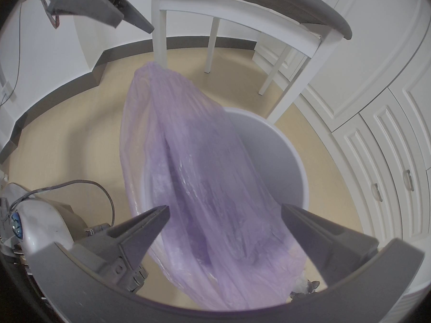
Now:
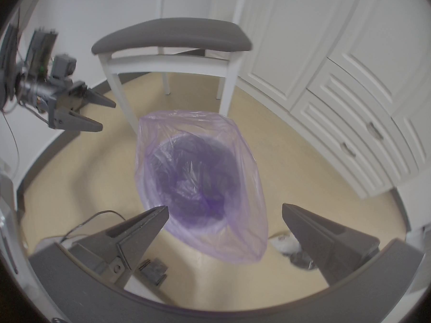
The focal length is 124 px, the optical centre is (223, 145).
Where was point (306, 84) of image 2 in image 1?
[360, 108]
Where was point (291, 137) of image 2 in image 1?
[326, 161]
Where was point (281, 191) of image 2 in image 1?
hidden
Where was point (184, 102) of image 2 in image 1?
[223, 86]
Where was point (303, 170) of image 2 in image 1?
[329, 200]
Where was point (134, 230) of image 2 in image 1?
on the gripper
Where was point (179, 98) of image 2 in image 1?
[219, 81]
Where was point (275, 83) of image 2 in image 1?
[326, 97]
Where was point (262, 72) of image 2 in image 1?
[315, 81]
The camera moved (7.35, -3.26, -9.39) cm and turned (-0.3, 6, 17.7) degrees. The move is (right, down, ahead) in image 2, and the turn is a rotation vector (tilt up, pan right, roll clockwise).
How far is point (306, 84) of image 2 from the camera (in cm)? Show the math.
In image 1: (360, 108)
Lens distortion: too large to triangulate
Depth ≈ 50.8 cm
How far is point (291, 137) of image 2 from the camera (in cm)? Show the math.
In image 1: (326, 161)
Lens distortion: too large to triangulate
Depth ≈ 68.2 cm
